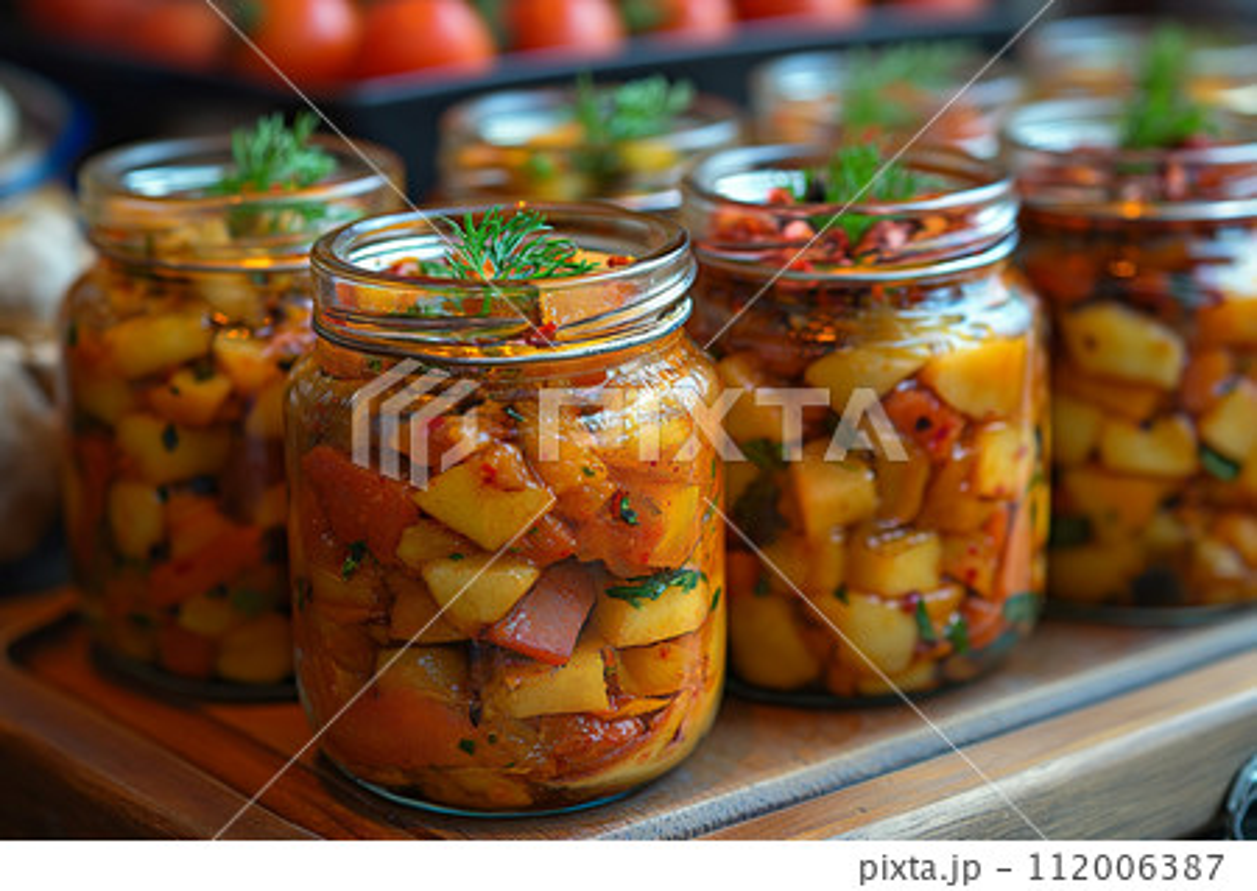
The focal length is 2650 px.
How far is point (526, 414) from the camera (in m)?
0.492
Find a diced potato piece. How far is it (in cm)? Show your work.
Pixel: (481, 506)
Opposite edges: (414, 495), (540, 518)
Apparent size = √((540 − 414)² + (518 − 495)²) = 128 px
Actual size ≈ 2.4 cm
Depth = focal length × actual size / apparent size = 2650 × 2.4 / 128 = 49.7 cm
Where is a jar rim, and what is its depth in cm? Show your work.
Pixel: (504, 319)
Opposite edges: (317, 294), (691, 283)
Apparent size = √((691 − 317)² + (294 − 283)²) = 374 px
Actual size ≈ 7.1 cm
Depth = focal length × actual size / apparent size = 2650 × 7.1 / 374 = 50.3 cm
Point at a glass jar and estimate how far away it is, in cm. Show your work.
Pixel: (506, 518)
Opposite edges: (484, 210), (512, 808)
Apparent size = √((512 − 484)² + (808 − 210)²) = 599 px
Actual size ≈ 11.3 cm
Depth = focal length × actual size / apparent size = 2650 × 11.3 / 599 = 50.0 cm
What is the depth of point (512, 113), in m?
0.703
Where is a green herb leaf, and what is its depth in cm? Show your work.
Pixel: (1166, 96)
Opposite edges: (1160, 146), (1171, 26)
Apparent size = √((1171 − 1160)² + (146 − 26)²) = 121 px
Actual size ≈ 2.9 cm
Depth = focal length × actual size / apparent size = 2650 × 2.9 / 121 = 63.5 cm
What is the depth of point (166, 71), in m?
0.807
